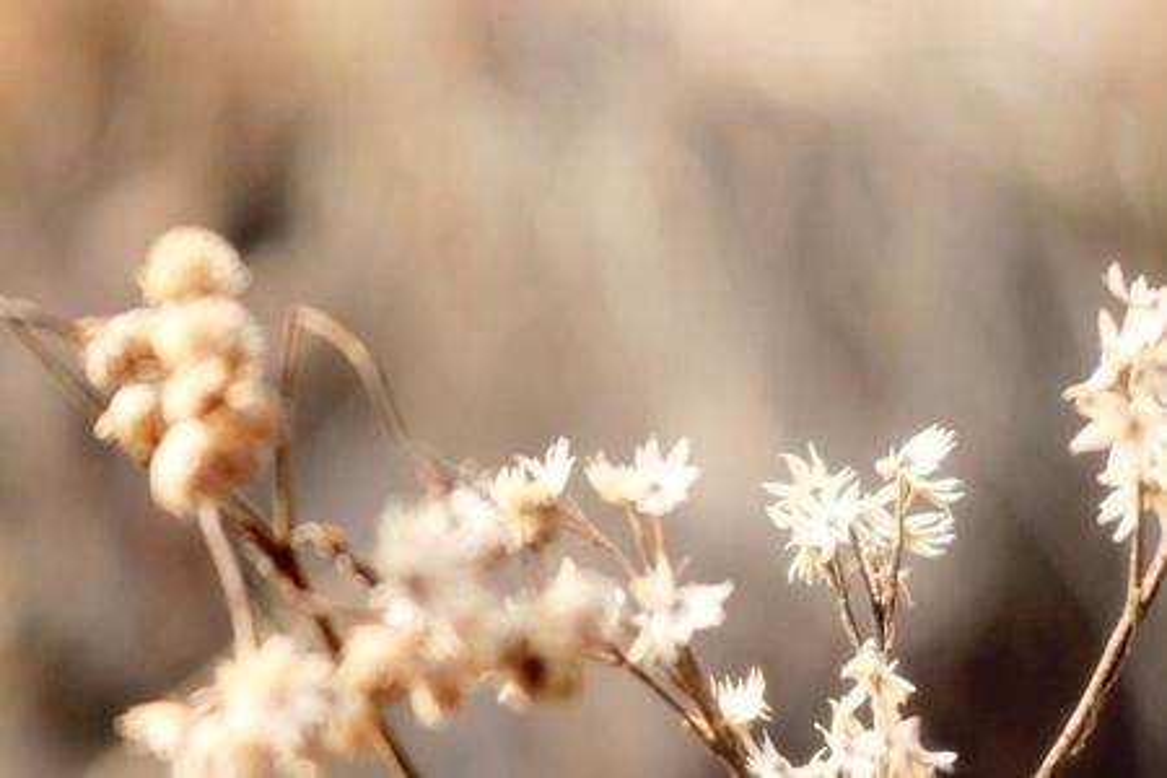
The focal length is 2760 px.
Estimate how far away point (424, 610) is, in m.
0.152
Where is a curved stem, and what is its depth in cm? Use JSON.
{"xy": [229, 579], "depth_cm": 15.4}
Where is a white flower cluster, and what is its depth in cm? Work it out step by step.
Pixel: (501, 621)
Endpoints: (346, 641), (724, 584)
Apparent span = √((724 − 346)² + (641 − 584)²) = 382 px
Actual span ≈ 2.1 cm
Depth = focal length × actual span ÷ apparent span = 2760 × 2.1 ÷ 382 = 15.2 cm
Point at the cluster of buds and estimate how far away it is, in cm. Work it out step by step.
Pixel: (185, 374)
Endpoints: (177, 229), (193, 512)
Apparent span = √((193 − 177)² + (512 − 229)²) = 283 px
Actual span ≈ 1.6 cm
Depth = focal length × actual span ÷ apparent span = 2760 × 1.6 ÷ 283 = 15.6 cm
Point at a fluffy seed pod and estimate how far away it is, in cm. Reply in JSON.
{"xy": [200, 465], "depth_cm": 15.1}
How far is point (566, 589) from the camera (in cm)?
15.8
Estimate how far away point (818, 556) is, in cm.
19.0
